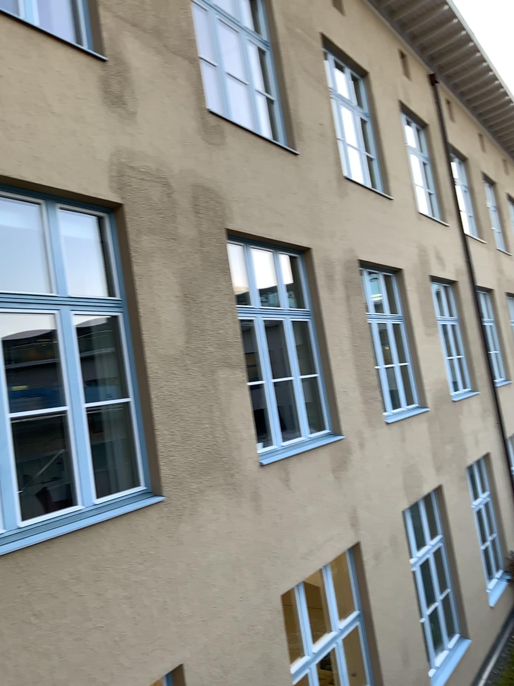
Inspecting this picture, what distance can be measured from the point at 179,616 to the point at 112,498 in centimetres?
110

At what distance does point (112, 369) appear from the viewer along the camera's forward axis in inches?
186

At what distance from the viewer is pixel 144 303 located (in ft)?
16.0

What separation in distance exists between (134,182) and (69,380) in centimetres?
182

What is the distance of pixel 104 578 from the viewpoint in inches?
160

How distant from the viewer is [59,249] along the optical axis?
4.40 meters

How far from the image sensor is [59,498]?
4043mm

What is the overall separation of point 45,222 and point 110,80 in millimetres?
1467

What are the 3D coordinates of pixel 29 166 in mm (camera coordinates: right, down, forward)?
(-1647, -1231, 4145)

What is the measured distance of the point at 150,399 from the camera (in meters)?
4.78

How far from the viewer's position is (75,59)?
15.3ft

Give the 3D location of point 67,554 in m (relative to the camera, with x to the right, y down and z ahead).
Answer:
(-1.28, 1.48, 3.86)

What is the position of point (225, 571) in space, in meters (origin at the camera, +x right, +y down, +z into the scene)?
(-0.27, 2.04, 4.96)

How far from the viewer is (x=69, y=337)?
4324 mm

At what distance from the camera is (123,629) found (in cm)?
409
